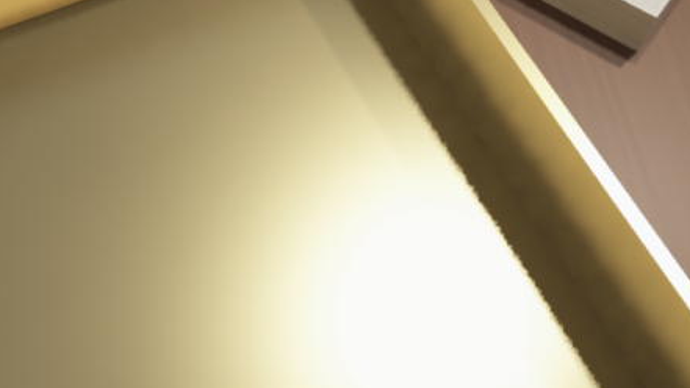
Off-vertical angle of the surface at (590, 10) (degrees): 0°
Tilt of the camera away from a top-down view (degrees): 30°
